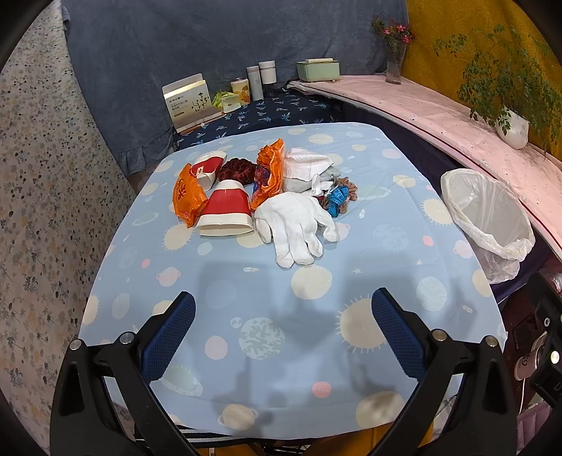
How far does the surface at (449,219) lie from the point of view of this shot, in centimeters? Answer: Its depth is about 28.5 centimeters.
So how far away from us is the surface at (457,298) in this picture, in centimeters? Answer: Roughly 20.2 centimeters from the viewpoint.
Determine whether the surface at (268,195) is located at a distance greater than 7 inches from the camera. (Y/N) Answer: Y
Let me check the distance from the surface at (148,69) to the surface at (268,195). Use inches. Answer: I'd say 36.0 inches.
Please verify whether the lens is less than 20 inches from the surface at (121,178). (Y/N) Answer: N
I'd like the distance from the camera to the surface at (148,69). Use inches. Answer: Its depth is about 24.4 inches.
